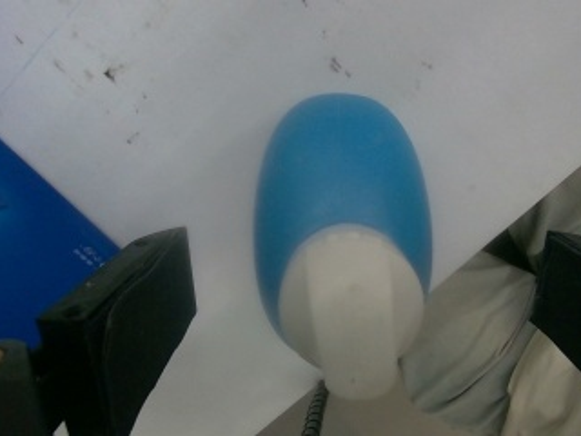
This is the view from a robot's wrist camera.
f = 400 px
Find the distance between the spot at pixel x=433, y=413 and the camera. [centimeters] That's 44.7 centimeters.
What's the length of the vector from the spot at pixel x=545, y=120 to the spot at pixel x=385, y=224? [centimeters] Best guess: 21.9 centimeters.
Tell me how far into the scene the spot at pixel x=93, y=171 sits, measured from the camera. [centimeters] I'd say 27.7 centimeters.
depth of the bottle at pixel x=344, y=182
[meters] I'd estimate 0.104 meters.
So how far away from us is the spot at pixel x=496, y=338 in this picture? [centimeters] 40.2 centimeters or so.
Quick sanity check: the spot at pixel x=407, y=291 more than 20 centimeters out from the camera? no
